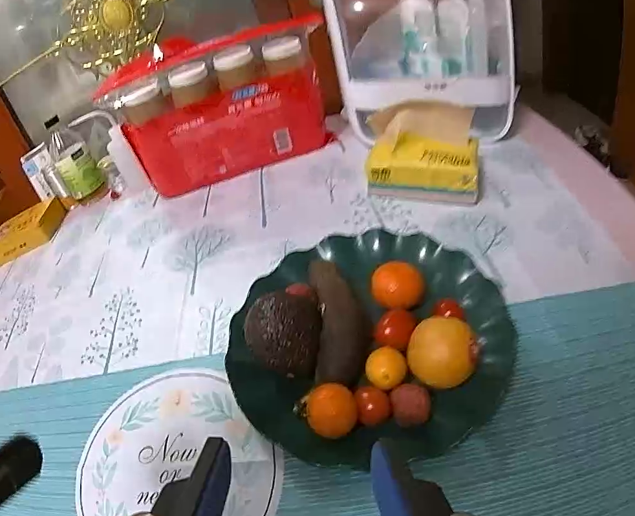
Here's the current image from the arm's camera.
Let me know how far beyond pixel (110, 273) pixel (35, 72) sits along the viewing direction. In centimetres, please. Round it.

about 10 cm

Which one's nearer, pixel (257, 434) or pixel (487, 99)?

pixel (257, 434)

What distance is pixel (628, 394) from the camera at (centimetres)? Round it.

about 24 cm

